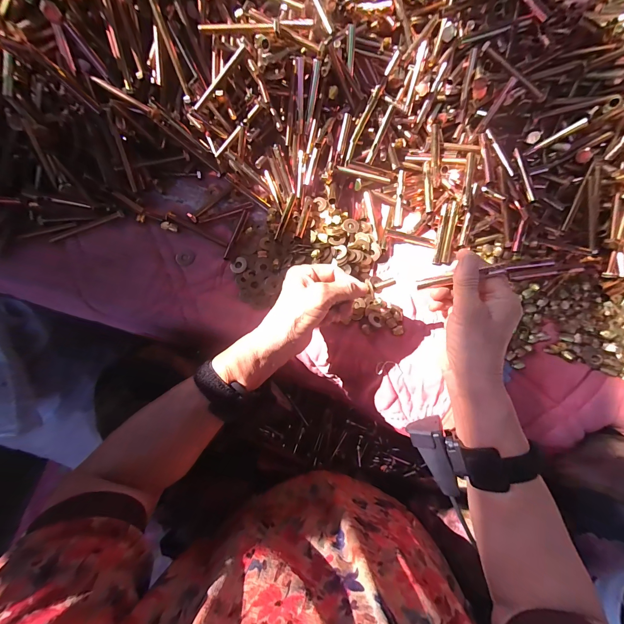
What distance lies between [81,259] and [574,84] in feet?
2.332

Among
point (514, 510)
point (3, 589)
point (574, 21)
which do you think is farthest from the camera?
point (574, 21)

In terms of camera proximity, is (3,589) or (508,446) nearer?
(3,589)

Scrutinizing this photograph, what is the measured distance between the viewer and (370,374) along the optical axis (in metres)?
0.367

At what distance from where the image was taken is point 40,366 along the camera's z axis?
1.632ft

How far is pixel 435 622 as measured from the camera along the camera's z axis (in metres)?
0.208

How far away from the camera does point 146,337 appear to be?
0.342 meters

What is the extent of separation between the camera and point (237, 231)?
0.404 m

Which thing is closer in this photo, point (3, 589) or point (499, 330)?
point (3, 589)

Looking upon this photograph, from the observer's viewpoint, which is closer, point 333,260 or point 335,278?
point 335,278

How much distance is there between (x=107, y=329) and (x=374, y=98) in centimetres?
64.8

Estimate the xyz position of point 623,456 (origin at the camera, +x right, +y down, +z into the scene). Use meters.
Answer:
(0.350, 0.162, 0.310)

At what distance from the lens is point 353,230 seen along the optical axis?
0.415 meters

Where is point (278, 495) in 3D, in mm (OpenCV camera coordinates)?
(-44, 243, 366)

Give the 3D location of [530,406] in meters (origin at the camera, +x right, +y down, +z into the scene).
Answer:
(0.281, 0.122, 0.354)

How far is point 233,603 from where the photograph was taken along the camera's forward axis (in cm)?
20.5

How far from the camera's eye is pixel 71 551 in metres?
0.186

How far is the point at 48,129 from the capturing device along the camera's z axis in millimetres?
366

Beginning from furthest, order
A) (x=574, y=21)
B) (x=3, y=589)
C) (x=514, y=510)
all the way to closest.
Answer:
1. (x=574, y=21)
2. (x=514, y=510)
3. (x=3, y=589)

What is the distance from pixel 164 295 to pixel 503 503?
43.3cm

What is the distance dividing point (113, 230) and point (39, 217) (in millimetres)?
104

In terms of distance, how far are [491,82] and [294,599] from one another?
61.5 centimetres

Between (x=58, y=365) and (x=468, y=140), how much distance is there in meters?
0.808
